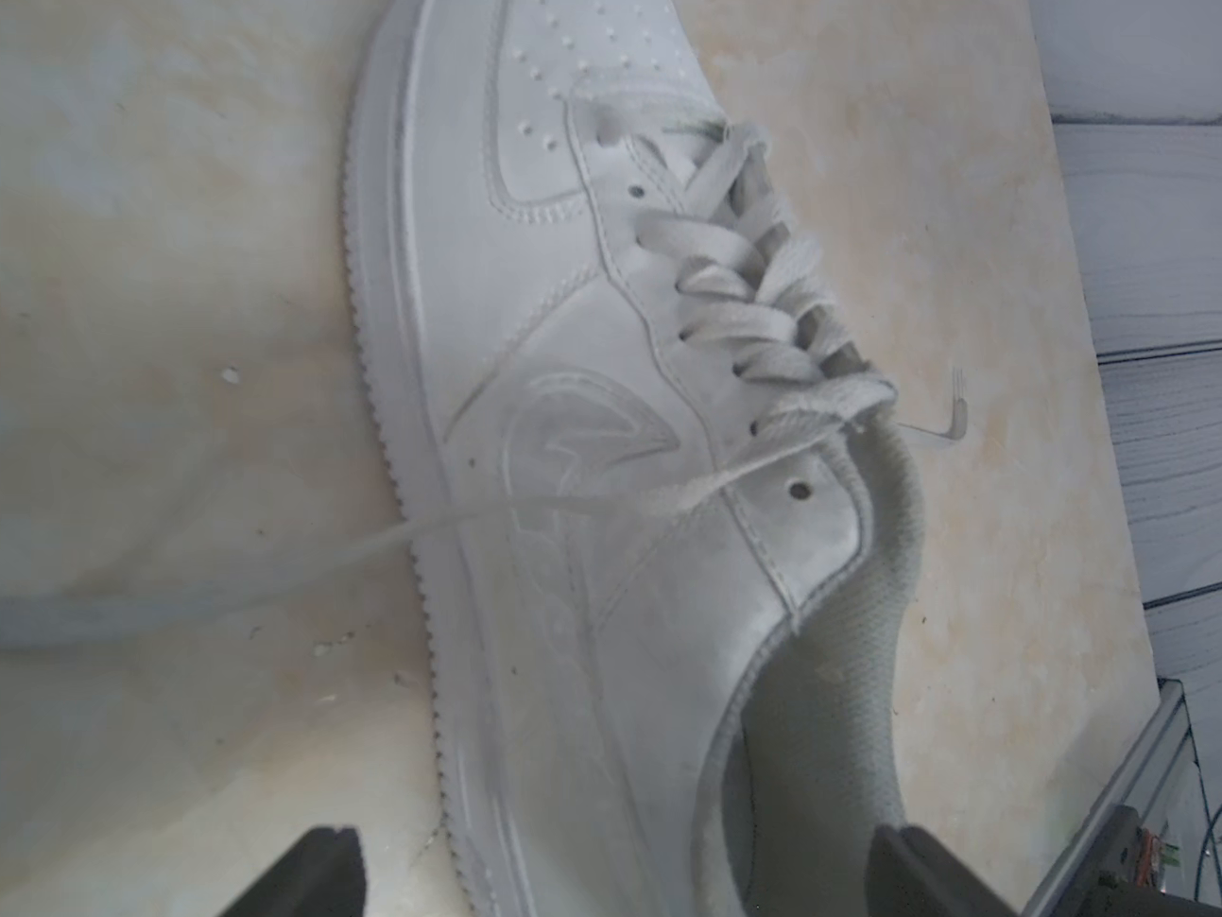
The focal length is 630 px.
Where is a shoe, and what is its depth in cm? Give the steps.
Pixel: (622, 386)
Edge pixels: (403, 508), (889, 417)
Size in pixels = sqrt((889 - 403)^2 + (508 - 417)^2) = 494 px
True size: about 11.1 cm
Depth = focal length * true size / size in pixels = 630 * 11.1 / 494 = 14.2 cm
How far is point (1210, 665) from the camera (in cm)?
57.2
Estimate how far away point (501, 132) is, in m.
0.145
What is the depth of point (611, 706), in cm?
11.1
